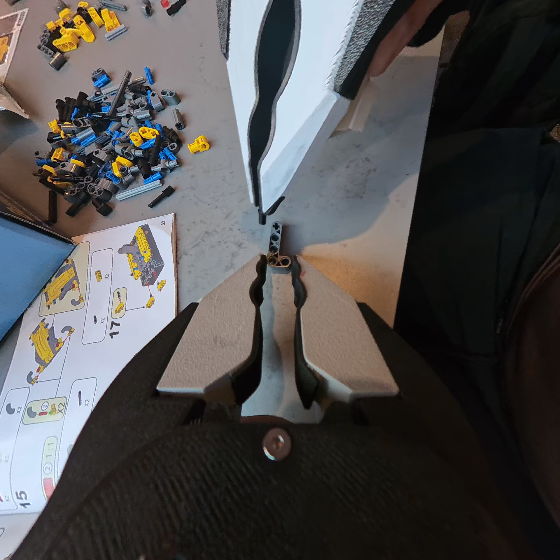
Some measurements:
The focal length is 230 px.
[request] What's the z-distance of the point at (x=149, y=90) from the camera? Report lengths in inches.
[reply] 8.3in
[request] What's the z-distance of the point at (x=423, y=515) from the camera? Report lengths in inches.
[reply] 1.6in
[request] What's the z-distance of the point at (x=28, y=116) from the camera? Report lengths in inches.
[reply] 8.9in
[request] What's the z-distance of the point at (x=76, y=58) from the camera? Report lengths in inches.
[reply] 9.9in
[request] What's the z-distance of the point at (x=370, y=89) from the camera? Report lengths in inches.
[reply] 4.5in
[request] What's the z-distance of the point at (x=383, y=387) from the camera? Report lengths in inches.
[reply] 2.6in
